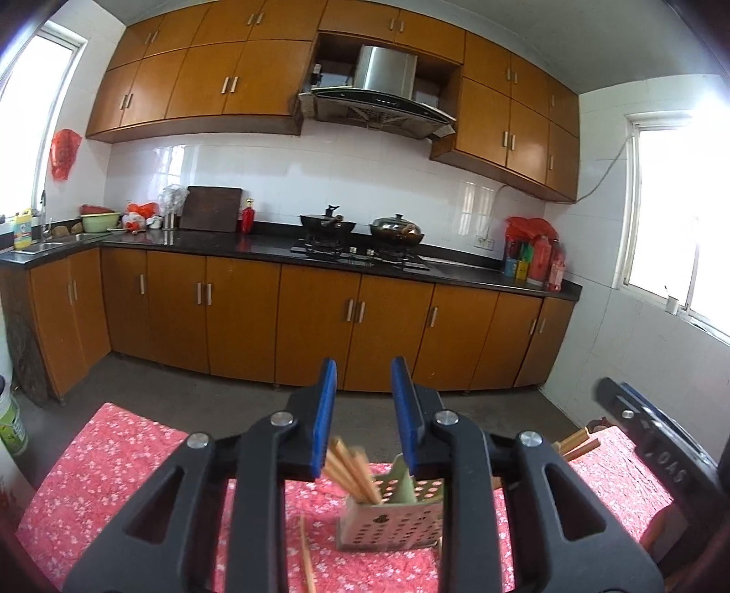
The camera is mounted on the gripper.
Question: Out of the spot at <340, 343> and the spot at <443, 179>, which is closer in?
(A) the spot at <340, 343>
(B) the spot at <443, 179>
Answer: A

Question: I want to know how far the spot at <351, 402> is from the camera.
(A) 4.9 ft
(B) 7.1 ft
Answer: A

Question: What is the distance between the camera and the spot at <406, 171>?
(A) 5.7 ft
(B) 2.7 ft
(C) 1.2 ft
Answer: A

Question: Quick sanity check: the spot at <516, 241> more than 3.1 ft out from the camera?
(A) No
(B) Yes
Answer: B

Question: What's the spatial distance between the spot at <283, 400> and the spot at <340, 343>?
(A) 1.5 ft
(B) 1.0 ft
(C) 2.9 ft
(D) 2.1 ft
Answer: A

